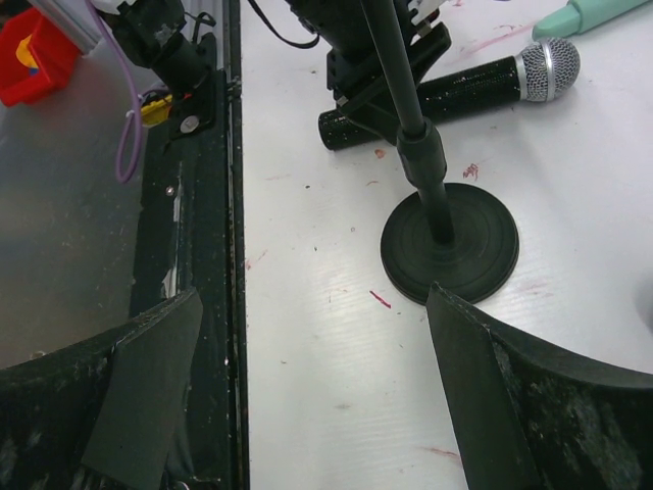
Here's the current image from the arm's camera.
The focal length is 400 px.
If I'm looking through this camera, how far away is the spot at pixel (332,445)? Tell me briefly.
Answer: Looks like 30.3 cm.
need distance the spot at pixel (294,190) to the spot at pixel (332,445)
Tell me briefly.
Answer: 24.6 cm or so.
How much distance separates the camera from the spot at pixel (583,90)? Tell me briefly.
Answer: It's 34.8 cm away.
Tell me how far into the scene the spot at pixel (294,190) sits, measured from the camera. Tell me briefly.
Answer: Its depth is about 42.4 cm.
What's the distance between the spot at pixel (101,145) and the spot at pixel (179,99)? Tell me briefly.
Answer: They're about 15.0 cm apart.
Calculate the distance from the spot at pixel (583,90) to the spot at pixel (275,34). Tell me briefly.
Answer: roughly 38.3 cm
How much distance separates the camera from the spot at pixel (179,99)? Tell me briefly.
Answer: That's 56.5 cm.
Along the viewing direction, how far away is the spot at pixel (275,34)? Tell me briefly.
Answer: About 53.9 cm from the camera.
